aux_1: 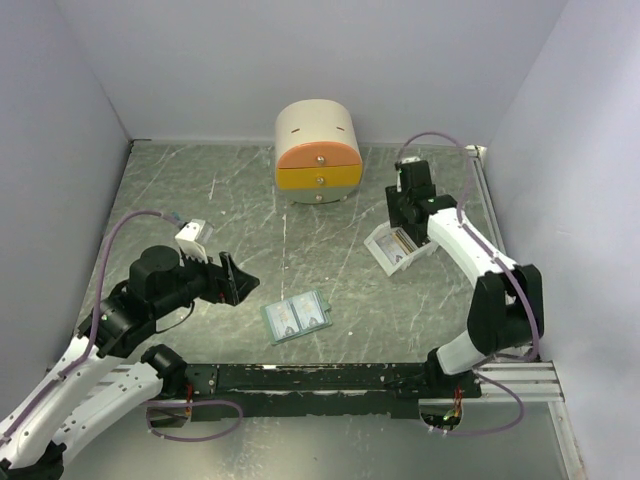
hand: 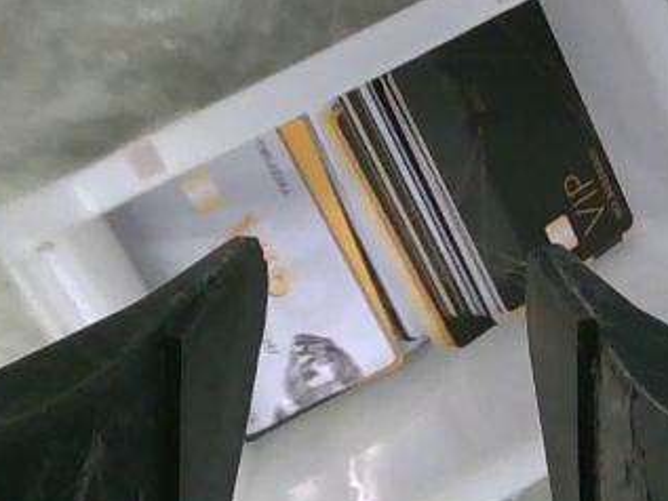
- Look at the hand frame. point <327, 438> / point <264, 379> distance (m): 0.027
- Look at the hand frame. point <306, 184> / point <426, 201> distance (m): 0.036
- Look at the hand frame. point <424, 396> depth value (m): 0.253
